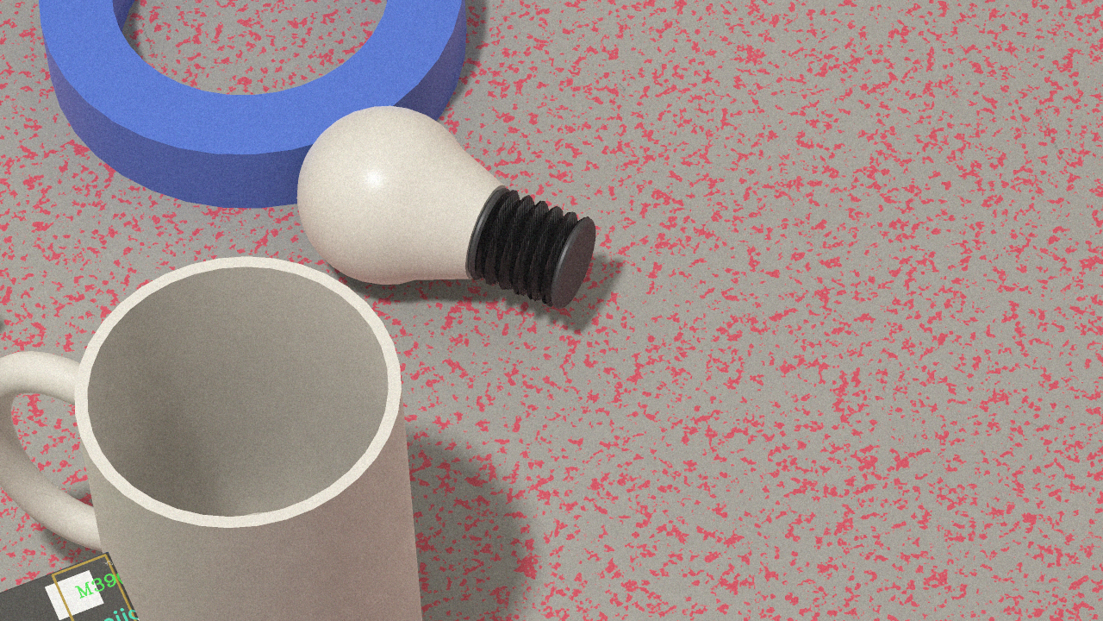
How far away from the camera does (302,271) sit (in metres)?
1.04

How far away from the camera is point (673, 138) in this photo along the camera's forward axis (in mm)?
1203

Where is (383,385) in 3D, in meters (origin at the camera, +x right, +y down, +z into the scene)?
(-0.040, 0.018, 1.045)

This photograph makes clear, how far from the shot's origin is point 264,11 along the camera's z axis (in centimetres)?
123.1

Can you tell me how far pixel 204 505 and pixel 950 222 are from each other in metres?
0.22

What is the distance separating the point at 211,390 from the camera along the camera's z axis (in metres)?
1.08

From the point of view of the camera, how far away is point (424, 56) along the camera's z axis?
1.19 meters

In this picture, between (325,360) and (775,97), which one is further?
(775,97)

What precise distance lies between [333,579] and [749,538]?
0.14m

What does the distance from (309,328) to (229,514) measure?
0.289 ft

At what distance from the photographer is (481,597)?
3.675 ft

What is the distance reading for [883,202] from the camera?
1189 millimetres

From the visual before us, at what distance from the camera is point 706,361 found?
116.0cm

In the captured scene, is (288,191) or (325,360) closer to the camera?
(325,360)

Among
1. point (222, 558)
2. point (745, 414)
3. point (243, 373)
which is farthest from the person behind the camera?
point (745, 414)

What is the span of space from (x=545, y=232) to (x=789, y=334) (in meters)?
0.07

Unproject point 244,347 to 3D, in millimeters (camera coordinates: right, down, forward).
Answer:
(-74, 9, 1071)
